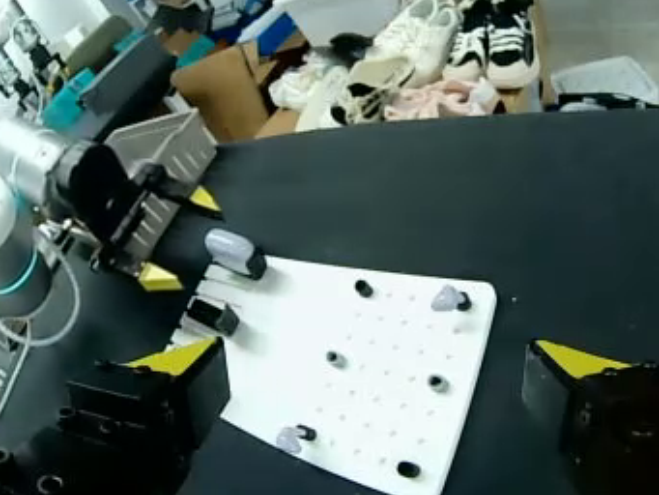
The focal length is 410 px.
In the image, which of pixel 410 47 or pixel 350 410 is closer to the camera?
pixel 350 410

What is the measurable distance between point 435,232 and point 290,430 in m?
0.195

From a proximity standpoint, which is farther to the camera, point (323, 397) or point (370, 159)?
point (370, 159)

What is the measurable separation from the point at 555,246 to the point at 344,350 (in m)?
0.176

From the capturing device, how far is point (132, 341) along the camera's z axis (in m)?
0.449

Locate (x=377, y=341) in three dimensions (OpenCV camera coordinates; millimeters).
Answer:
(34, 69, 292)

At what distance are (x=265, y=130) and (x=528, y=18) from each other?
749 mm

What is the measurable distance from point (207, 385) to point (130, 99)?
1516 mm

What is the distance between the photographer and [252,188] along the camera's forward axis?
509mm

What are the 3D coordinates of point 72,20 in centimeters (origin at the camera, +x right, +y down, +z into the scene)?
(-326.1, -258.4, 368.4)

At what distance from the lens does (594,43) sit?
4.621ft

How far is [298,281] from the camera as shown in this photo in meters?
0.365

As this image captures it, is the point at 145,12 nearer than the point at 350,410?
No

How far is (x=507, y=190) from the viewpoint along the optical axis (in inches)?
12.53

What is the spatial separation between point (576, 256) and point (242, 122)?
1.663m

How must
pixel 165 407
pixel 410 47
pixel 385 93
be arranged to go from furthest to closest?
pixel 410 47, pixel 385 93, pixel 165 407

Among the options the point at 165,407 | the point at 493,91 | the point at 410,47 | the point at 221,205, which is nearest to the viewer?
the point at 165,407

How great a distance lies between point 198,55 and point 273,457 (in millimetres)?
3431

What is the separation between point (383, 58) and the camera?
837 mm

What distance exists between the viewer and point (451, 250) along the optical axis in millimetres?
315

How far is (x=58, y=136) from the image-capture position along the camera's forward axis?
1.188 feet

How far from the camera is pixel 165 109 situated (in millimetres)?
1542

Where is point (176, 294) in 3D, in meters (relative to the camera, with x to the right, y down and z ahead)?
(-0.180, 0.059, 0.456)
